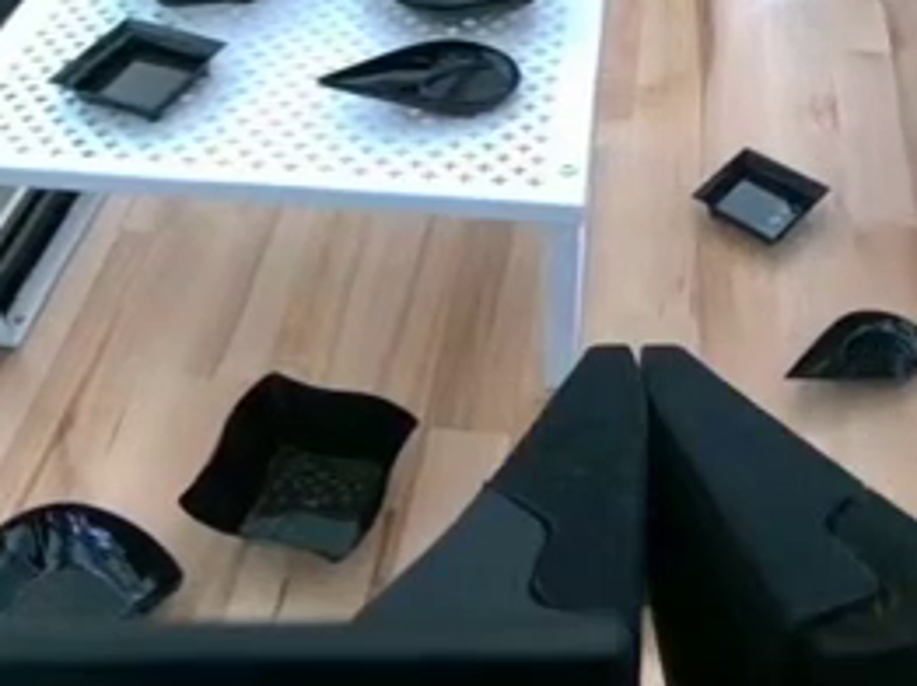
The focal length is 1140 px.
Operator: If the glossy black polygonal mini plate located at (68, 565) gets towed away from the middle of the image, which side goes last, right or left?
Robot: right
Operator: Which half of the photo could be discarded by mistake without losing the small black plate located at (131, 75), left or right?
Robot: right
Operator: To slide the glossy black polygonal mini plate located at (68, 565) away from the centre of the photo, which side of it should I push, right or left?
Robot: right
